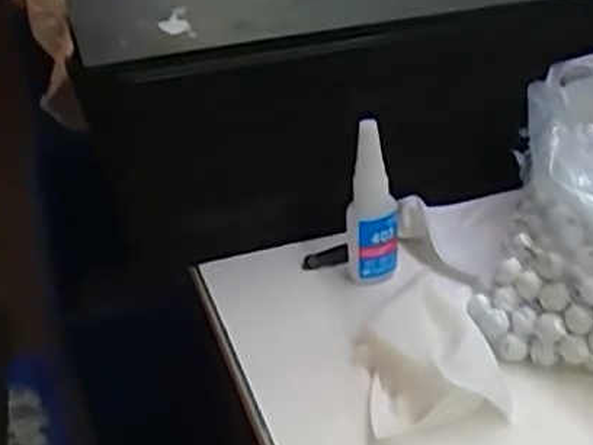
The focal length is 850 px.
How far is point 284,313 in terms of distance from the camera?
1.785 feet

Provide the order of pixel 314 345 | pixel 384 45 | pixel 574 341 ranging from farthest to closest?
pixel 384 45 → pixel 314 345 → pixel 574 341

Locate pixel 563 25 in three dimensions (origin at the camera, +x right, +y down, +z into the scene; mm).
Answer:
(191, -142, 597)

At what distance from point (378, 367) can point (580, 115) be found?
262 millimetres

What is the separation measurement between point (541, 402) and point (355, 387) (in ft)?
0.33

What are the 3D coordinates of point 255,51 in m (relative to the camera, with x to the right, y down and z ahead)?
(-0.025, -0.106, 0.534)

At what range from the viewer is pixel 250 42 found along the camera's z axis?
52.8 cm

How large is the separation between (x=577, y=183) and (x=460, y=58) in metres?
0.16

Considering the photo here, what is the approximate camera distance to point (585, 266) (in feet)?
1.51

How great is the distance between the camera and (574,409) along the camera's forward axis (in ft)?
1.48

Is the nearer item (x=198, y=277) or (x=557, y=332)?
(x=557, y=332)

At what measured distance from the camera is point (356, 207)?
547mm

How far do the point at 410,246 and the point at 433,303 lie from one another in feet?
0.36

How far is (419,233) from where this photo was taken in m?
0.60

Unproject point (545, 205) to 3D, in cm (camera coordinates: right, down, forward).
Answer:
(14.8, -1.0, 49.7)

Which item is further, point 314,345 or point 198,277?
point 198,277

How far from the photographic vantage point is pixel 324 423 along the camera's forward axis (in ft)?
1.48

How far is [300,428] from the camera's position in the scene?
17.85 inches

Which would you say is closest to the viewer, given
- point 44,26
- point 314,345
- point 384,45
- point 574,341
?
point 574,341

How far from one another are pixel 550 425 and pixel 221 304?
22.6 cm

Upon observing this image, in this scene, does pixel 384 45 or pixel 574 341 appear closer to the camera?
pixel 574 341

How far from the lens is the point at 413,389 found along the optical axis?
0.45 m

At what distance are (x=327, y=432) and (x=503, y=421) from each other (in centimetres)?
9.2
